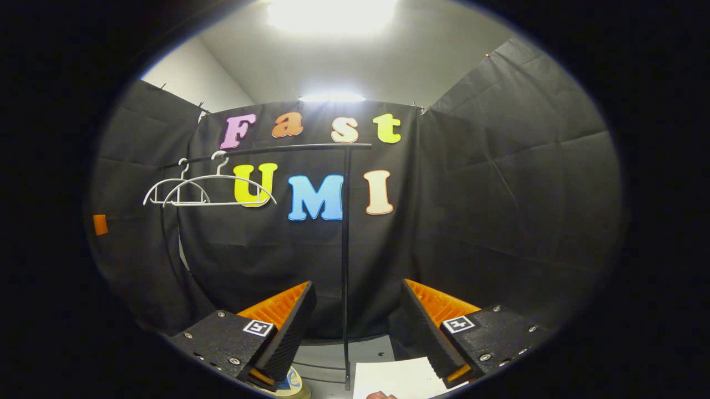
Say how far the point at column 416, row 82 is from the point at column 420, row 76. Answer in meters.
Approximately 0.170 meters.
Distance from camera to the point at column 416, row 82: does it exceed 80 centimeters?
yes
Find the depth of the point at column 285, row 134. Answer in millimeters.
About 1039 millimeters from the camera.
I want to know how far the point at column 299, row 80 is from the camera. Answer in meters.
2.102 meters or so.
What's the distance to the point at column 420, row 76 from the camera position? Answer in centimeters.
Roughly 194.6 centimeters from the viewpoint.
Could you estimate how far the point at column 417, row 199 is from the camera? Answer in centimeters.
107.7 centimeters or so.
